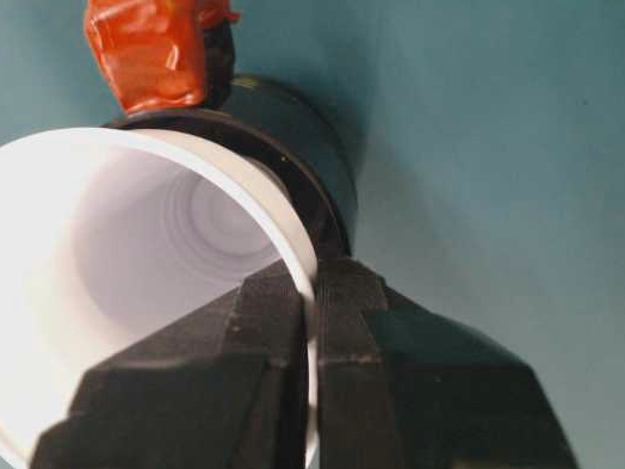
Quick one: depth of the surface at (443,198)?
22.7 cm

Now find how far the surface at (375,0) is from the surface at (624,81).
7.5 cm

What's the extra depth of the surface at (375,0) beyond the surface at (69,260)?
5.5 cm

Work out how far the surface at (624,81) is from the camera's viewpoint.
21.1 cm

Report the depth value at the surface at (520,116).
21.7 cm

Less than 10 cm from the camera: is that where the surface at (68,79) is? Answer yes or no.
no

